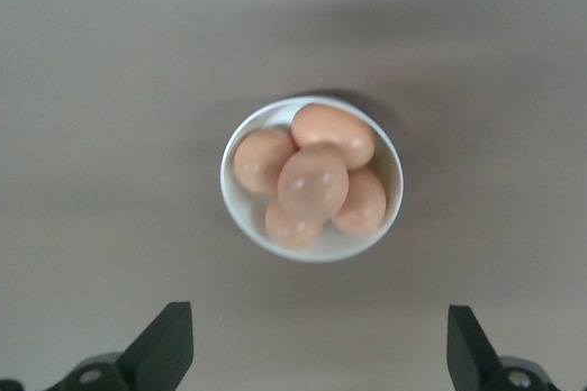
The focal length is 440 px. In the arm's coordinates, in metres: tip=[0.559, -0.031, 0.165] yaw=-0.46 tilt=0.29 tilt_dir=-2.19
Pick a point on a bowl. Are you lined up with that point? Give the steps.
Bowl: pixel (245, 207)
Spot straight below the gripper: (340, 184)
Error right in the picture ≈ -0.069 m
Error up in the picture ≈ -0.031 m
Picture right, in the arm's axes = (cos(yaw), sin(yaw)) = (cos(-0.46), sin(-0.46)) = (0.896, -0.444)
Picture up, in the arm's axes = (-sin(yaw), cos(yaw)) = (0.444, 0.896)
Move = error right × picture right + error up × picture up = -0.069 × (0.896, -0.444) + (-0.031) × (0.444, 0.896) = (-0.076, 0.003) m
Goal = tip + move = (0.559, -0.031) + (-0.076, 0.003) = (0.483, -0.028) m
Distance to move = √((-0.076)² + 0.003²) = 0.076 m
Lined up (within 0.02 m)? 0.076 ≥ 0.02, so no
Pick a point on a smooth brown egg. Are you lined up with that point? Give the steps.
Smooth brown egg: pixel (288, 229)
Spot straight below the gripper: (340, 184)
Error right in the picture ≈ -0.037 m
Error up in the picture ≈ -0.038 m
Picture right, in the arm's axes = (cos(yaw), sin(yaw)) = (cos(-0.46), sin(-0.46)) = (0.896, -0.444)
Picture up, in the arm's axes = (-sin(yaw), cos(yaw)) = (0.444, 0.896)
Move = error right × picture right + error up × picture up = -0.037 × (0.896, -0.444) + (-0.038) × (0.444, 0.896) = (-0.050, -0.018) m
Goal = tip + move = (0.559, -0.031) + (-0.050, -0.018) = (0.509, -0.049) m
Distance to move = √((-0.050)² + (-0.018)²) = 0.053 m
Lined up (within 0.02 m)? 0.053 ≥ 0.02, so no
